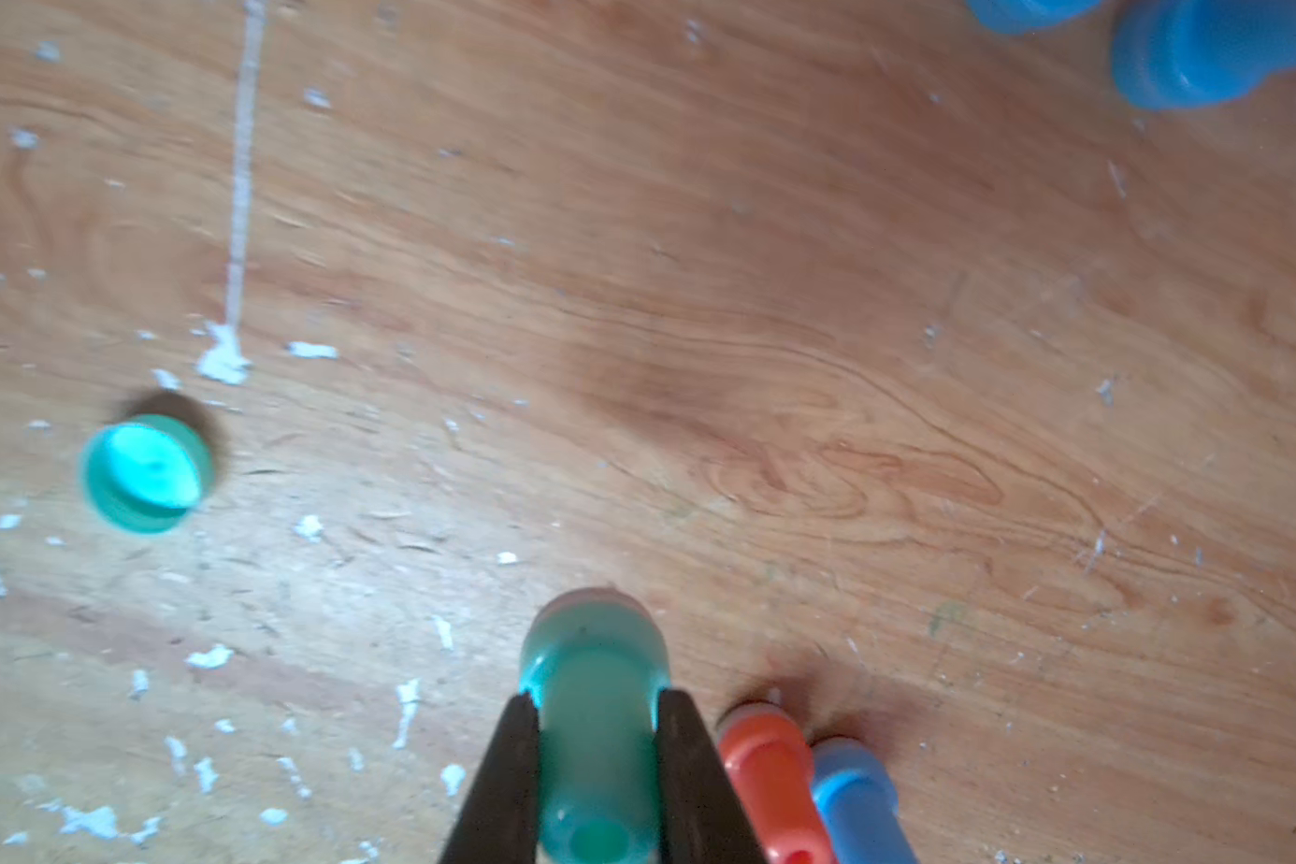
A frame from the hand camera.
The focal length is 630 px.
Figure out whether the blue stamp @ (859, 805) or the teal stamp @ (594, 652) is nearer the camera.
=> the teal stamp
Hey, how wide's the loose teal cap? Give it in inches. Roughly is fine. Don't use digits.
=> one inch
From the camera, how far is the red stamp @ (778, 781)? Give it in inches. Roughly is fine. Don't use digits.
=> six inches
